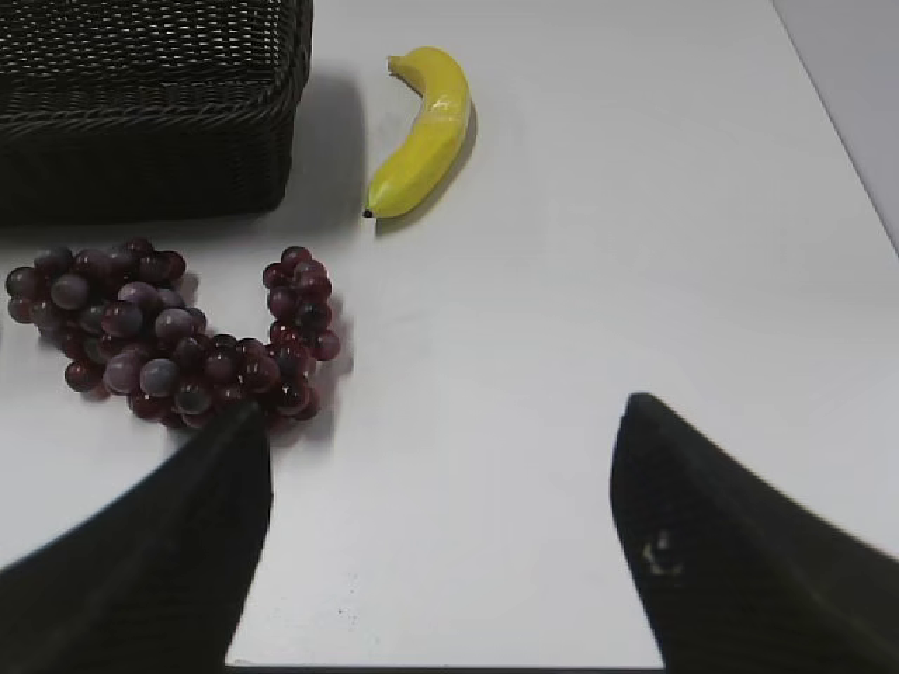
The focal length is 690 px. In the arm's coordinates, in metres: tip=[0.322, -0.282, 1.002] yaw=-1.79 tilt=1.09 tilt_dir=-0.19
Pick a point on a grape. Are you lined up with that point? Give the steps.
Grape: at (170, 337)
Going straight down, the gripper lands: below the image
Offset right in the image ~ -0.141 m
Offset up in the image ~ 0.149 m
Image right, in the arm's axes = (cos(yaw), sin(yaw)) = (cos(-1.79), sin(-1.79)) = (-0.217, -0.976)
Image up, in the arm's axes = (-sin(yaw), cos(yaw)) = (0.976, -0.217)
Move = offset right * image right + offset up * image up = -0.141 * (-0.217, -0.976) + 0.149 * (0.976, -0.217) = (0.176, 0.105) m
New position = tip + move = (0.322, -0.282) + (0.176, 0.105) = (0.498, -0.177) m
Distance to move = sqrt(0.176**2 + 0.105**2) = 0.205 m
Lined up (within 0.02 m)? 0.205 >= 0.02, so no
